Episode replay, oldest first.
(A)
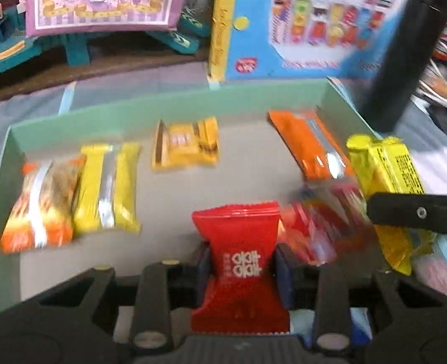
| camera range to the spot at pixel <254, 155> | 0.340 meters |
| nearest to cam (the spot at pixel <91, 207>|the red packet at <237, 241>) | the red packet at <237, 241> |
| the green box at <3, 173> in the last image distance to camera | 0.235 meters |
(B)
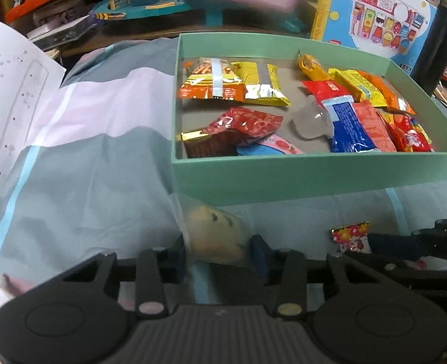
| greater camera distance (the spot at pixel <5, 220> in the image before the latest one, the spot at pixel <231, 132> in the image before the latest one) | the spot at pixel <231, 132> in the image before the latest one |
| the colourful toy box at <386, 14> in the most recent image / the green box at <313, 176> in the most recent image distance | 0.470 meters |
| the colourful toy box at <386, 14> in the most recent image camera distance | 0.310 meters |
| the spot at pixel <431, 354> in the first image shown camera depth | 0.047 meters |
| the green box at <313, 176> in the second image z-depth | 0.165 meters |
